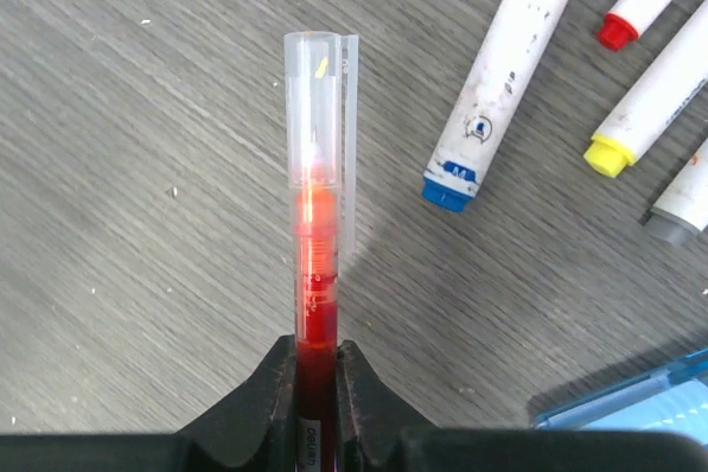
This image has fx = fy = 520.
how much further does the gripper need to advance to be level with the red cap roughly 4.6 centimetres
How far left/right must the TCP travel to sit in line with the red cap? right: 7.6 centimetres
